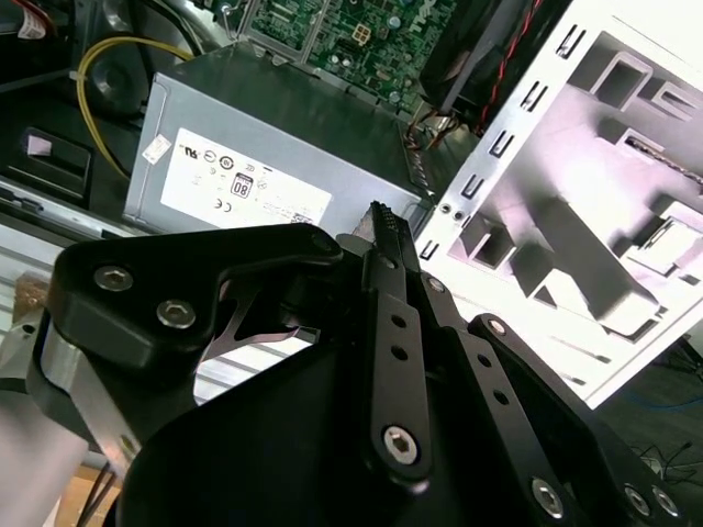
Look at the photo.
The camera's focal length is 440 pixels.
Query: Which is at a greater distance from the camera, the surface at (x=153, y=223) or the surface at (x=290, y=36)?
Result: the surface at (x=290, y=36)
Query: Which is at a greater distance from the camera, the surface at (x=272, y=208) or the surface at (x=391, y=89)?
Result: the surface at (x=391, y=89)
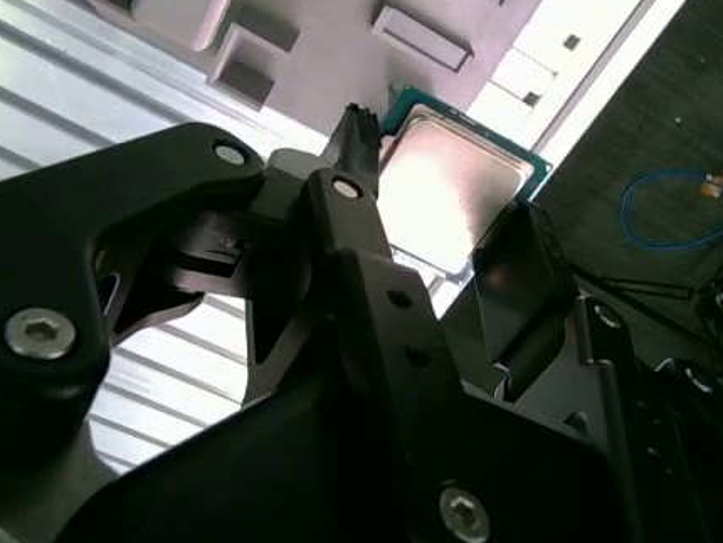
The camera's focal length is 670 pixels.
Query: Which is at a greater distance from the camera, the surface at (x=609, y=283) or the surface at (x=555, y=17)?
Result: the surface at (x=609, y=283)
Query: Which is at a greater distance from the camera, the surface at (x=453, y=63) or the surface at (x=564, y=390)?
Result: the surface at (x=453, y=63)
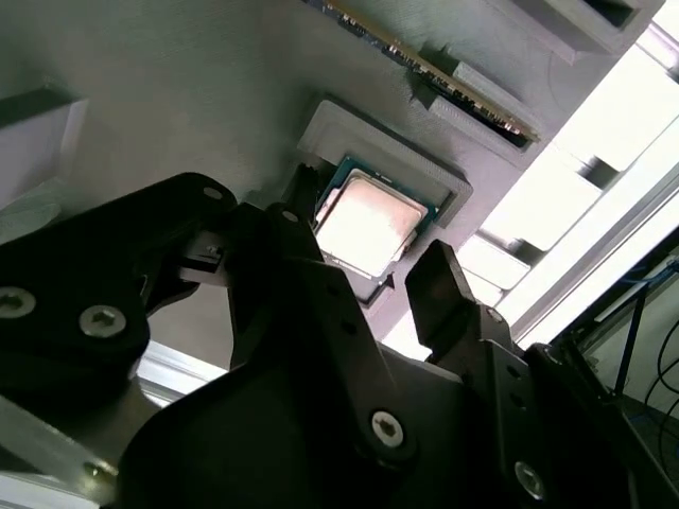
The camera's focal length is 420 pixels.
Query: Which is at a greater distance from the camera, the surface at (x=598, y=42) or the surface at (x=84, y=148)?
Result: the surface at (x=84, y=148)
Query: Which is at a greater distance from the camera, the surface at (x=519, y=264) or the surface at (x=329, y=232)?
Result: the surface at (x=519, y=264)
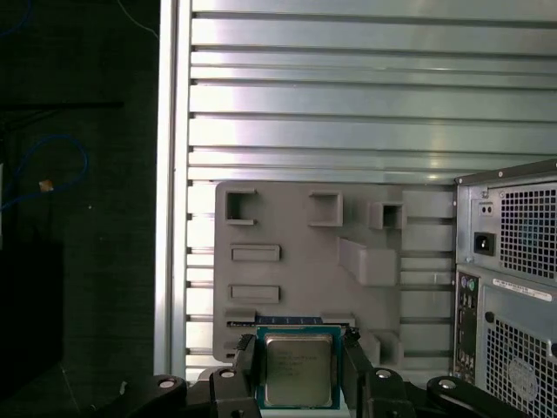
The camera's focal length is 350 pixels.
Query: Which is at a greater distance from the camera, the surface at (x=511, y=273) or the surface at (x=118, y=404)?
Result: the surface at (x=511, y=273)
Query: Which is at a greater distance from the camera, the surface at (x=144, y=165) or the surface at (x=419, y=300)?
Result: the surface at (x=144, y=165)
